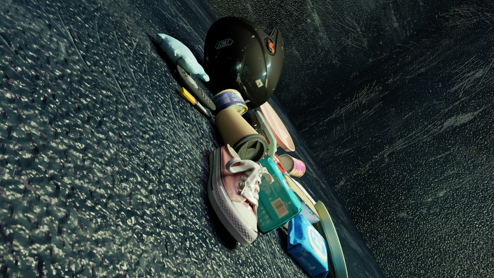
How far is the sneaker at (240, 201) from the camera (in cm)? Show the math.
Opposite edges: (236, 152), (236, 240)
True span across the view ≈ 15.2 cm
Span in pixels = 240 − 152 = 88 px
Focal length ≈ 350 px
Depth = focal length × true span ÷ span in pixels = 350 × 15.2 ÷ 88 = 60.5 cm
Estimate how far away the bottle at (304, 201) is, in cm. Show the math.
Opposite edges: (292, 178), (311, 223)
True span across the view ≈ 15.0 cm
Span in pixels = √((311 − 292)² + (223 − 178)²) = 49 px
Depth = focal length × true span ÷ span in pixels = 350 × 15.0 ÷ 49 = 107.1 cm
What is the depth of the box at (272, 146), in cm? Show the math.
Opposite edges: (254, 111), (284, 173)
True span across the view ≈ 21.0 cm
Span in pixels = √((284 − 254)² + (173 − 111)²) = 69 px
Depth = focal length × true span ÷ span in pixels = 350 × 21.0 ÷ 69 = 106.5 cm
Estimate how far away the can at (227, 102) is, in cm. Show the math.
Opposite edges: (213, 102), (245, 102)
True span across the view ≈ 8.6 cm
Span in pixels = 245 − 213 = 32 px
Depth = focal length × true span ÷ span in pixels = 350 × 8.6 ÷ 32 = 94.1 cm
